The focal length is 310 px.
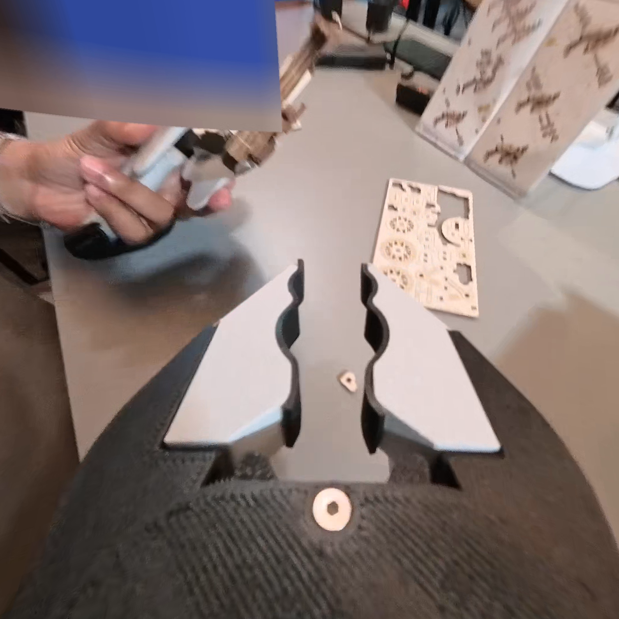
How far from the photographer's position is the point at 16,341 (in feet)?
0.808

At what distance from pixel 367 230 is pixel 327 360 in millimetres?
142

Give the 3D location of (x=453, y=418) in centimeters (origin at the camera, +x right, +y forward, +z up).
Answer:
(3.2, 6.7, -2.3)

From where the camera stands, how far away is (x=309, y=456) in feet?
0.638

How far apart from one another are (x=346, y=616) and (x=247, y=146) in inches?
6.73

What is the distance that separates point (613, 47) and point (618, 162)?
184 mm

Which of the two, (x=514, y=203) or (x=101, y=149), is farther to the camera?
(x=514, y=203)

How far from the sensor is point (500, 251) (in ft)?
0.921

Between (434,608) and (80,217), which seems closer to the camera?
(434,608)

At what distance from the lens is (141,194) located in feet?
0.714

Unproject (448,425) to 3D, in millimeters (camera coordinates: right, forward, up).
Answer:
(30, 66, -24)

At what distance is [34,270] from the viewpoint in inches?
47.16

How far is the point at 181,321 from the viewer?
247 mm

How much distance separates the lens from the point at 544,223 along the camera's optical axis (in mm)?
302

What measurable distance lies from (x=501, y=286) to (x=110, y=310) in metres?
0.319

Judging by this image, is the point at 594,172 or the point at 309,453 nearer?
the point at 309,453

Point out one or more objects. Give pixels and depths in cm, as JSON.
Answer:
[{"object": "blurred model", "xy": [249, 149], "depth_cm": 15.8}, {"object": "laser-cut wooden parts sheet", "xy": [429, 246], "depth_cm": 28.3}, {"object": "grey table", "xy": [284, 242], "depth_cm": 29.2}, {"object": "white stand", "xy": [601, 159], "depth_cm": 35.7}]

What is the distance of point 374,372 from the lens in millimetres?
79
